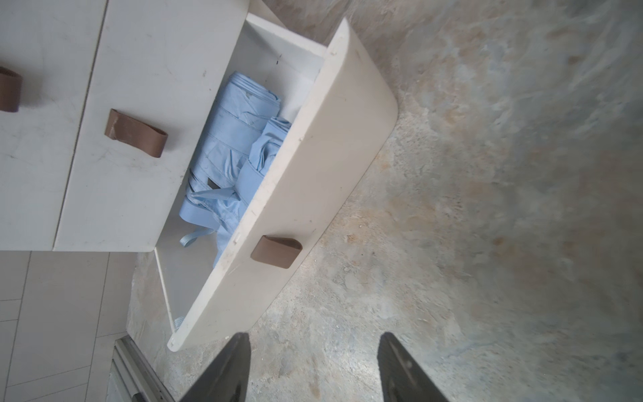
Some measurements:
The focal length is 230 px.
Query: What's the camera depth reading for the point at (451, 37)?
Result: About 15.4cm
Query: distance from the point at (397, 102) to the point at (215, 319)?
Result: About 22.7cm
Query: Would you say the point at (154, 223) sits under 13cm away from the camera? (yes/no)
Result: No
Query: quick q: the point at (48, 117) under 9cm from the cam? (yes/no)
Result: No
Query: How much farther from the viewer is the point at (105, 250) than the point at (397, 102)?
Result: About 5.2cm
